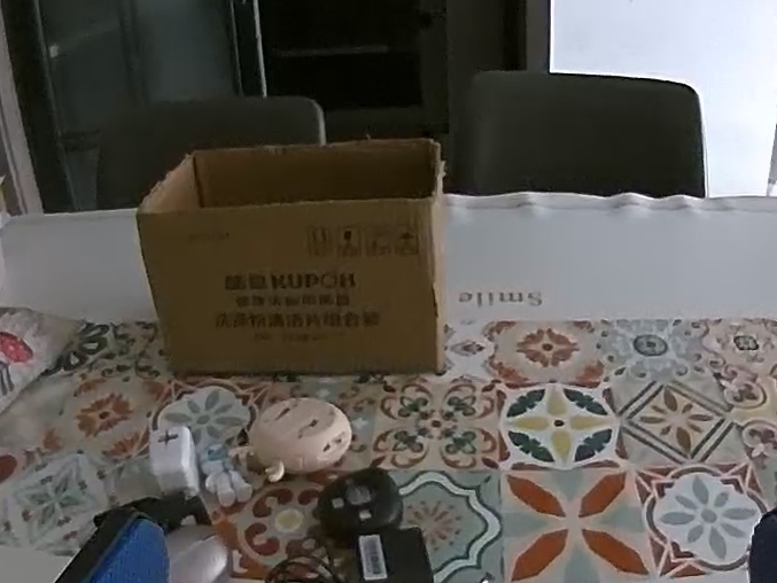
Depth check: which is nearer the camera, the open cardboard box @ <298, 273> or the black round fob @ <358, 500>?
black round fob
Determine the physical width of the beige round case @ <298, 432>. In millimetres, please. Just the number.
73
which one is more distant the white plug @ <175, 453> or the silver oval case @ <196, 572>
white plug
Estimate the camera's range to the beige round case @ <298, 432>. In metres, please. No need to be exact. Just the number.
0.46
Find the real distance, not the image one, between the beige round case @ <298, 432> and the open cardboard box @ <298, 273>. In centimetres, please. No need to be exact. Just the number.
12
